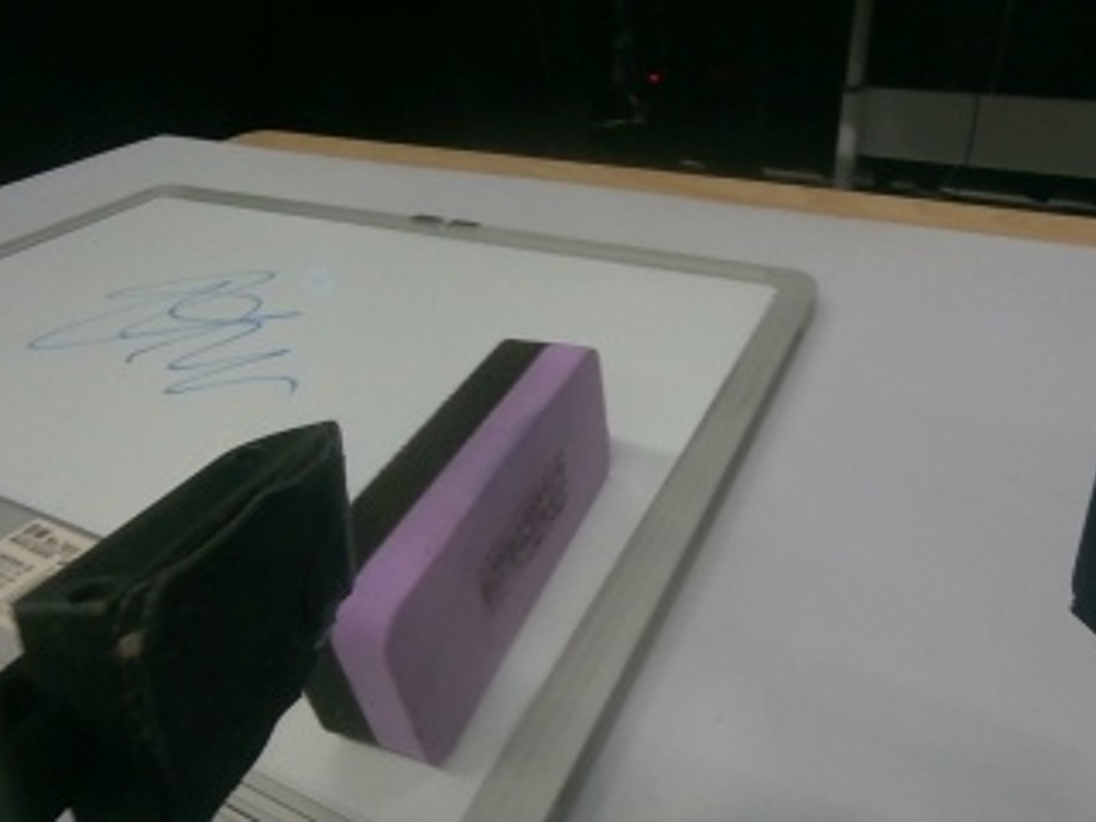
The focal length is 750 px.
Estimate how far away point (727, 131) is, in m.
2.029
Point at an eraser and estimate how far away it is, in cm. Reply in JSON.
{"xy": [474, 505], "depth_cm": 16.5}
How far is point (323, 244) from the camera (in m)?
0.410
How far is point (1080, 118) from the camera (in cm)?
153.3
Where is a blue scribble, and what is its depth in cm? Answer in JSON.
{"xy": [179, 320], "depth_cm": 34.8}
